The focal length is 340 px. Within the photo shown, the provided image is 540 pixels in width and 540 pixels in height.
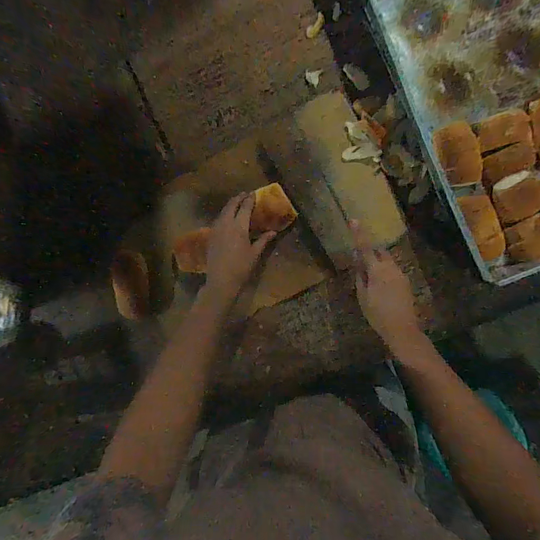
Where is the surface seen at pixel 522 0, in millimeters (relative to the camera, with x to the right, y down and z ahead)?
(383, -407, 521)

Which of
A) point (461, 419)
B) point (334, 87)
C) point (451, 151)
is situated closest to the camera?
point (461, 419)

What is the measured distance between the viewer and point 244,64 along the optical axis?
1.881 feet

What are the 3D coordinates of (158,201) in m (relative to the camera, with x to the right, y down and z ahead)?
(-0.191, -0.118, 0.587)

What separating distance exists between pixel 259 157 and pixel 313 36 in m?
0.21

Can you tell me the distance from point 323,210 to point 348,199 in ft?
0.15

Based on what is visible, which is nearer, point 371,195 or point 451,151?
point 451,151

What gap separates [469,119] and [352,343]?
0.40m

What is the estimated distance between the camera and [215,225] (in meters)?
0.58

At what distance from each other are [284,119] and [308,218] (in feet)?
0.56

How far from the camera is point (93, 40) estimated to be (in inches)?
20.61

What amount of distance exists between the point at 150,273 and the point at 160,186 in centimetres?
15.1

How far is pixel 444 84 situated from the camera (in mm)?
535

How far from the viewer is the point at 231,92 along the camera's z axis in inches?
22.81

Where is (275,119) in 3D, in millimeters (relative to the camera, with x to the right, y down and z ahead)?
(8, -253, 579)

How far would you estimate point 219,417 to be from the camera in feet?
1.93

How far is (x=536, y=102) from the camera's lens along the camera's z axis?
0.52m

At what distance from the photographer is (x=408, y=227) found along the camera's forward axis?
22.15 inches

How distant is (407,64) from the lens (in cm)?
53.7

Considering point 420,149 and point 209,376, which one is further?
point 209,376

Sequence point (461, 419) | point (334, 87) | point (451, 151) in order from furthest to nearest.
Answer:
point (334, 87), point (451, 151), point (461, 419)

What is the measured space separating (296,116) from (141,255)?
0.35 m
